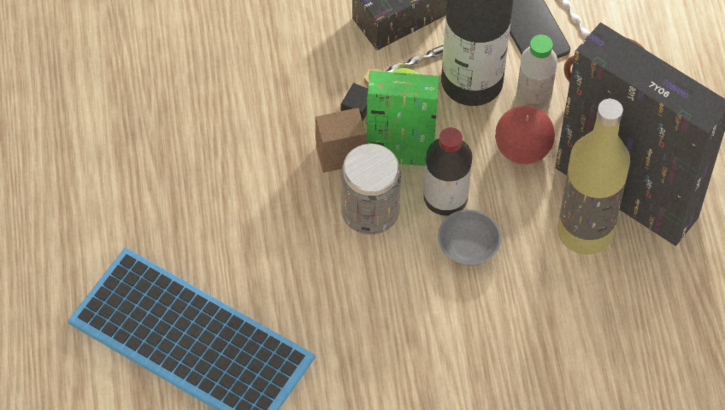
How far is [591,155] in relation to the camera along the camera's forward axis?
2569 mm

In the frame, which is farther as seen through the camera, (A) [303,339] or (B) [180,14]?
(B) [180,14]

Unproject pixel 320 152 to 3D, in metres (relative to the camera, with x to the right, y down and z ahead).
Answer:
(-0.058, -0.072, 2.793)

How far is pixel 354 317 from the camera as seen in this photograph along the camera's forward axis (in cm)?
269.8

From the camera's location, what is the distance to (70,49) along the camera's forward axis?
2.909m

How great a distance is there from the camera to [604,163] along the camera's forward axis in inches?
101.14

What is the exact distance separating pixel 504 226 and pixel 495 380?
230mm

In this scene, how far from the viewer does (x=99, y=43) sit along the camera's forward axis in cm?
291.5

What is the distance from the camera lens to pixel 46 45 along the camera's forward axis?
2912mm

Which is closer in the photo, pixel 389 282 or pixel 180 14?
pixel 389 282

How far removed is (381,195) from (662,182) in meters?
0.364

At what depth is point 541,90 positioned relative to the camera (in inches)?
111.07

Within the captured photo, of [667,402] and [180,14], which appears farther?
[180,14]

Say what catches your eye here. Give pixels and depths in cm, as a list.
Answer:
- box (651,128): 258.4 cm

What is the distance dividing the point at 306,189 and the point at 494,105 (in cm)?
29.5

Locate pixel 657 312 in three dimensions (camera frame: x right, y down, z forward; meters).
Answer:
(0.389, 0.142, 2.705)

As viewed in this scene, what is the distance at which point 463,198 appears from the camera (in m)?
2.756

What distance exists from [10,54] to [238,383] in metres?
0.623
